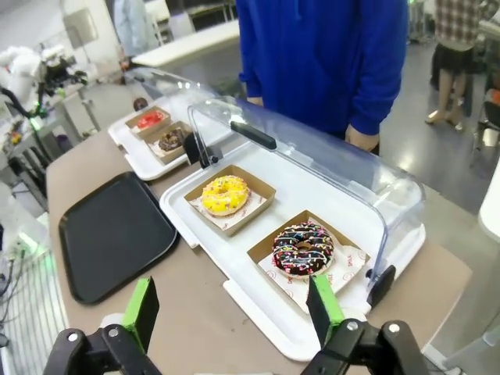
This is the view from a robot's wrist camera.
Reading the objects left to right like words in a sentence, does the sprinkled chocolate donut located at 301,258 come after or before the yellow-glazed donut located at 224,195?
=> after
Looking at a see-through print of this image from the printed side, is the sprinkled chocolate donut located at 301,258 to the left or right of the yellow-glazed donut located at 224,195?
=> right
